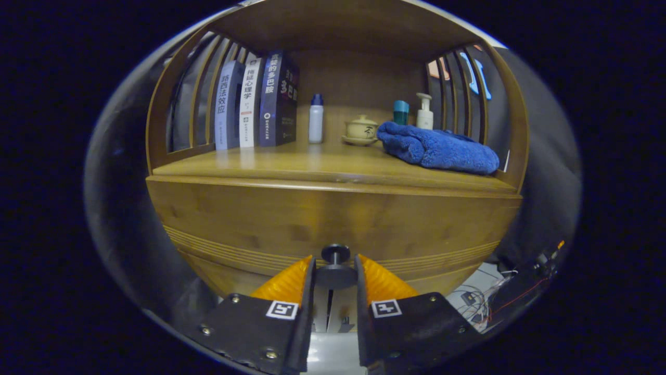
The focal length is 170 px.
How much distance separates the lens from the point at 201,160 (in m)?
0.18

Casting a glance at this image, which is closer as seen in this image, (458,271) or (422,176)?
(422,176)

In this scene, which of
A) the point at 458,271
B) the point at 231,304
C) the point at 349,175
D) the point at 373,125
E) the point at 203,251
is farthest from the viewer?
the point at 373,125

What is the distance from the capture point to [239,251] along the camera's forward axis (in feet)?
0.50

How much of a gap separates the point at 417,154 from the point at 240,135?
329mm

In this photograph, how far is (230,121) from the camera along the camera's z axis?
27.2 centimetres

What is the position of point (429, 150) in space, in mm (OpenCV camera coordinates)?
(106, -58, 171)

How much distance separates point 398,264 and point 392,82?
0.52 metres

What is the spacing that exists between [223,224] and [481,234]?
0.30 metres

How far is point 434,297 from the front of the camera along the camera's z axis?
6.3cm

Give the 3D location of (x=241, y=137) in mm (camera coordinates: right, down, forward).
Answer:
(-200, -136, 296)

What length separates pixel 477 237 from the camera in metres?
0.16

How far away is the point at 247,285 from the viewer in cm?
18.6

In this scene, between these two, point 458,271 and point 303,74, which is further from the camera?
point 303,74

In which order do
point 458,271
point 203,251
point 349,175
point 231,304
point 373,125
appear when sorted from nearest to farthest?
point 231,304 → point 349,175 → point 203,251 → point 458,271 → point 373,125

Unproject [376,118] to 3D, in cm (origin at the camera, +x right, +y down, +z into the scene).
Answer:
(11.1, -24.5, 42.9)

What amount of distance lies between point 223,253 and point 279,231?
0.10m

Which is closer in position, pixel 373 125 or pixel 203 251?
pixel 203 251

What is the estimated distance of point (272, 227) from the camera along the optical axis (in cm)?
13.6

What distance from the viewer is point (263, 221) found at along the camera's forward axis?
13.3cm

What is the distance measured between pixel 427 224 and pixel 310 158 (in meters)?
0.15

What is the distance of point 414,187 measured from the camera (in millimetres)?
138

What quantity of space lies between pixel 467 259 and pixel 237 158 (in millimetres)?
362
